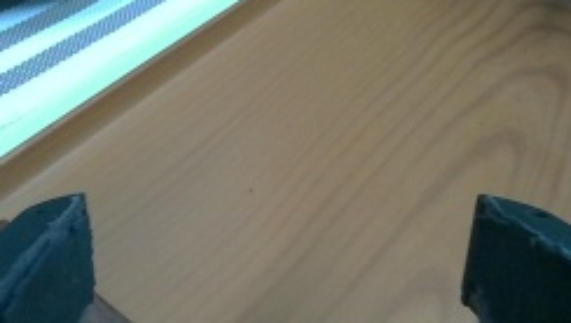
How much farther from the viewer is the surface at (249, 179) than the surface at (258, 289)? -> 0.029 m.
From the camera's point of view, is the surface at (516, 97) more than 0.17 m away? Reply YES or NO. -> YES.
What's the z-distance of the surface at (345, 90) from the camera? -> 0.246 m.
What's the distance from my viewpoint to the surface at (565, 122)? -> 0.269 m.
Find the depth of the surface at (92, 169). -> 0.182 m.
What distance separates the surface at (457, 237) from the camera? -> 0.204 m.
